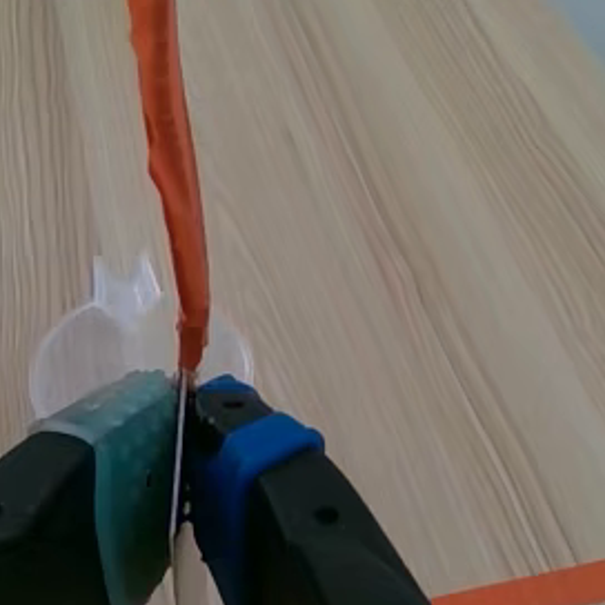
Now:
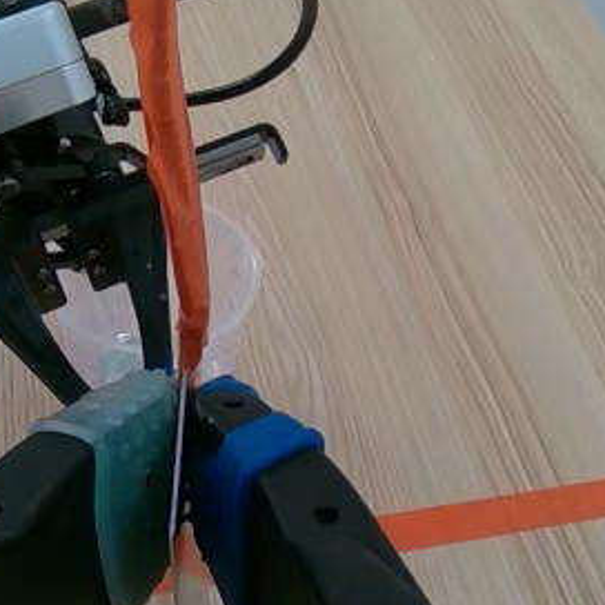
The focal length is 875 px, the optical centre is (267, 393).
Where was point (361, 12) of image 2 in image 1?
[357, 70]
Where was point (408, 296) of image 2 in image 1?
[413, 368]
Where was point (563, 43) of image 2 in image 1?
[565, 88]
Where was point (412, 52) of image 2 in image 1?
[410, 108]
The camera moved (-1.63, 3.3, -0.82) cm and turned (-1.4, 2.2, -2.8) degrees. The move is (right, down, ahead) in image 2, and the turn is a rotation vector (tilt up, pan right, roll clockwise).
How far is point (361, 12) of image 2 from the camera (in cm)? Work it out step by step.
Match in image 1: (357, 70)
Lens distortion: small
Without the rotation = (357, 70) rotated by (1.4, -2.2, 2.8) degrees = (340, 51)
Shift in y = 51 - 12 = 39 px
Pixels from centre = 51 - 393 = -342 px
Depth = (focal length · move down - pixels from centre · move ahead) / shift = (875 · 3.3 - (-342) · (-0.82)) / 39 = (2887.5 - 280.44) / 39 = 2607.06 / 39 = 66.8 cm
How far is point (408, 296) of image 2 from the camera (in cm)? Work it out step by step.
Match in image 1: (413, 368)
Lens distortion: small
Without the rotation = (413, 368) rotated by (1.4, -2.2, 2.8) degrees = (380, 353)
Shift in y = 353 - 296 = 57 px
Pixels from centre = 353 - 393 = -40 px
Depth = (focal length · move down - pixels from centre · move ahead) / shift = (875 · 3.3 - (-40) · (-0.82)) / 57 = (2887.5 - 32.8) / 57 = 2854.7 / 57 = 50.1 cm
